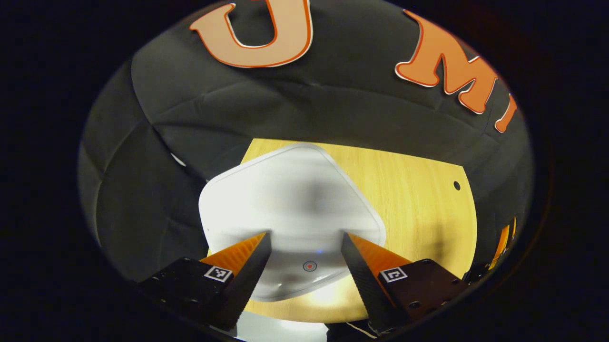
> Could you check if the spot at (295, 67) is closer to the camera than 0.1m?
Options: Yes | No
No
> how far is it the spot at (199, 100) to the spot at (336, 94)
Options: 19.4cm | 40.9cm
40.9cm
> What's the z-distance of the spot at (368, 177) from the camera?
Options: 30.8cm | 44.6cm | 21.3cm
44.6cm
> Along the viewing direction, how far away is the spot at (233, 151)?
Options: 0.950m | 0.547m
0.547m
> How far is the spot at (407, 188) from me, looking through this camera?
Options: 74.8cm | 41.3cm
41.3cm
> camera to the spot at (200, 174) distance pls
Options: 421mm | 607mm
607mm
